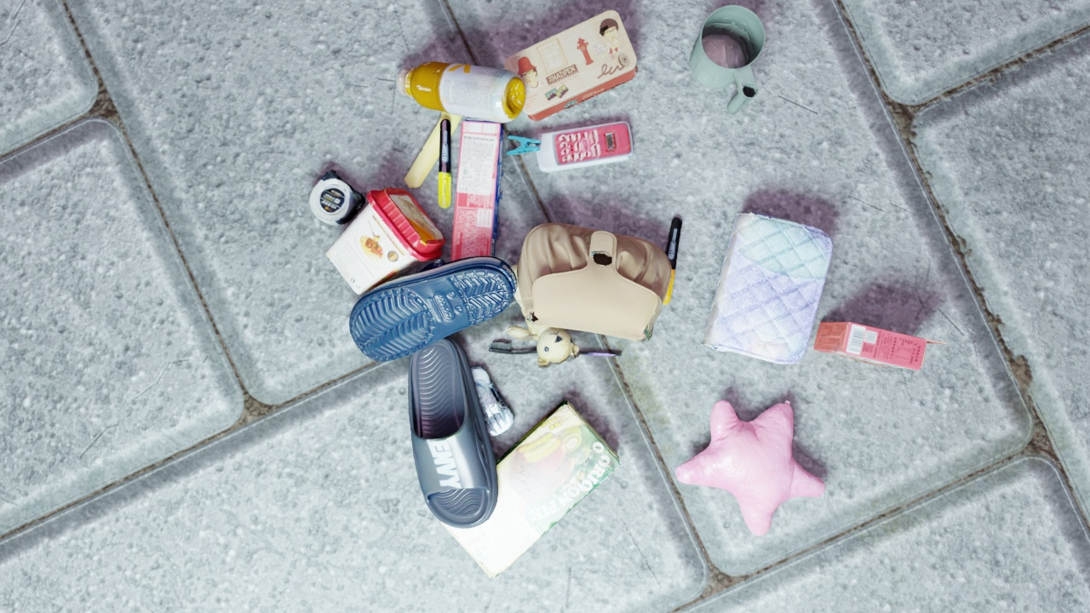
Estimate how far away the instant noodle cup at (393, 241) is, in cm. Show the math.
Edge pixels: (340, 274), (423, 209)
Real size: about 14.4 cm
Apparent size = sqrt((423 - 340)^2 + (274 - 209)^2) = 105 px
Focal length: about 780 px
Distance = focal length * real size / apparent size = 780 * 14.4 / 105 = 107.0 cm
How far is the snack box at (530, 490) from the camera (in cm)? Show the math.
Edge pixels: (465, 550), (595, 430)
Real size: about 24.4 cm
Apparent size = sqrt((595 - 465)^2 + (550 - 430)^2) = 177 px
Distance = focal length * real size / apparent size = 780 * 24.4 / 177 = 107.5 cm
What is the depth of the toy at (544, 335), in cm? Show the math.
Edge pixels: (517, 296), (564, 362)
Real size: about 11.1 cm
Apparent size = sqrt((564 - 517)^2 + (362 - 296)^2) = 81 px
Distance = focal length * real size / apparent size = 780 * 11.1 / 81 = 106.9 cm
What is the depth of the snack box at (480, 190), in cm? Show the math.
Edge pixels: (480, 120), (471, 257)
Real size: about 19.0 cm
Apparent size = sqrt((480 - 471)^2 + (257 - 120)^2) = 137 px
Distance = focal length * real size / apparent size = 780 * 19.0 / 137 = 108.2 cm
